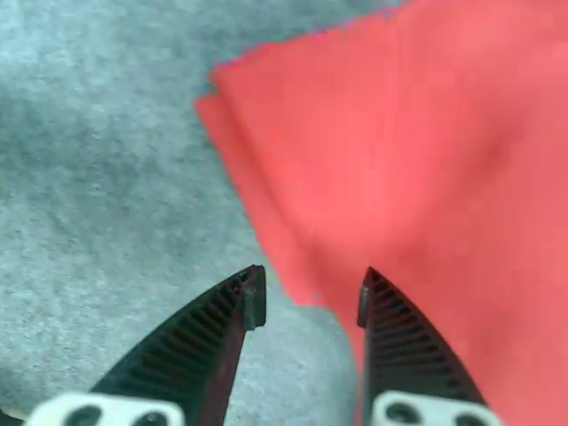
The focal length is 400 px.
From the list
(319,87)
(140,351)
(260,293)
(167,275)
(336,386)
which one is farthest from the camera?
(336,386)

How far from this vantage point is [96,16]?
0.15 meters

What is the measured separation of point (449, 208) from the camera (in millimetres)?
167

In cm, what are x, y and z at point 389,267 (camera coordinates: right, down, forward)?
(4.1, 2.3, 17.2)

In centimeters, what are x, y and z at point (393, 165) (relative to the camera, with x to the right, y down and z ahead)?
(4.0, -1.9, 16.0)

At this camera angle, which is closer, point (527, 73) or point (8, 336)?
point (527, 73)

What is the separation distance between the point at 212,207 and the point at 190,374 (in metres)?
0.10

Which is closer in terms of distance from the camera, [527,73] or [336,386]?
[527,73]

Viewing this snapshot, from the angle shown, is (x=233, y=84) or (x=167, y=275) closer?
(x=233, y=84)

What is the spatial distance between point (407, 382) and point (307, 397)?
0.546 ft

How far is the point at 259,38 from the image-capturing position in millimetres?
152

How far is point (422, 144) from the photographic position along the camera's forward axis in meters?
0.16

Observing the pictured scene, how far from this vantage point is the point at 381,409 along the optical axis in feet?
0.24

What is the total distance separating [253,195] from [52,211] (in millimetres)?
91

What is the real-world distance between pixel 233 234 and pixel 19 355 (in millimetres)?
141

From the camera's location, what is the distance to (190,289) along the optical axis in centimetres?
20.0

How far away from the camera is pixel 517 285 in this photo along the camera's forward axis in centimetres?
17.8

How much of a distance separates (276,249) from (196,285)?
46 millimetres

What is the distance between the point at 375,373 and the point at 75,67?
152 millimetres

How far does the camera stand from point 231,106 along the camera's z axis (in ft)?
0.52

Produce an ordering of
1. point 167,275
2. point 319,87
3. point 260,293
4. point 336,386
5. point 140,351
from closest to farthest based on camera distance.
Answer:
1. point 140,351
2. point 260,293
3. point 319,87
4. point 167,275
5. point 336,386

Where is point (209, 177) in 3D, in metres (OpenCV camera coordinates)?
(-0.037, -0.016, 0.175)

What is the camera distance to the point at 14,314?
0.20 metres
